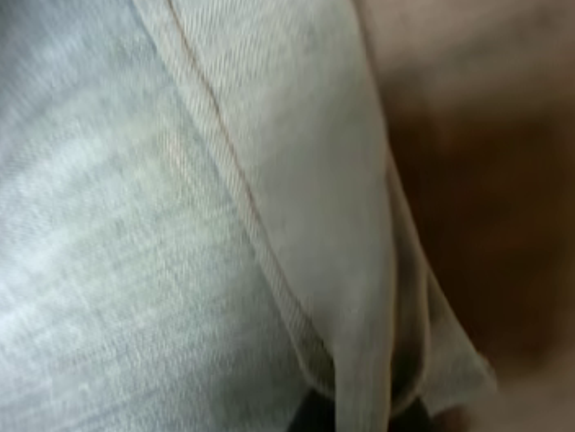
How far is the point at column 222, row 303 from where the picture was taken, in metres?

0.103

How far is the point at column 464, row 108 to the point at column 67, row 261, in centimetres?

8.0

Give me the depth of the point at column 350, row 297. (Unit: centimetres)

9.4

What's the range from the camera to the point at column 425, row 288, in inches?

3.7

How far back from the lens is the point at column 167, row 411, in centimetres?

10.9

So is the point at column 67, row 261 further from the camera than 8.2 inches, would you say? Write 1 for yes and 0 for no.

0

